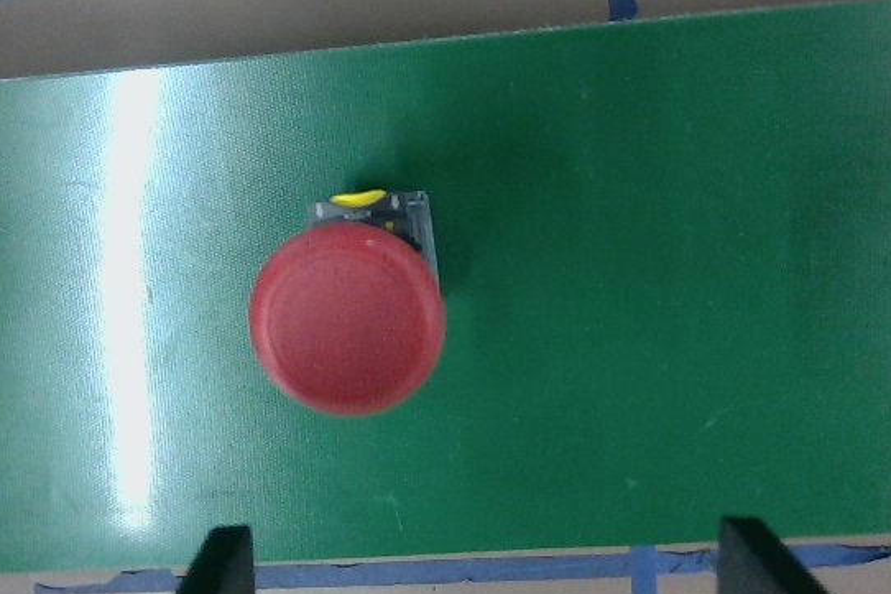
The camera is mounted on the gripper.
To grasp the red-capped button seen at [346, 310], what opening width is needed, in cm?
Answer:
4.6 centimeters
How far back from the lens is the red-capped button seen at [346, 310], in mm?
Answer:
174 millimeters
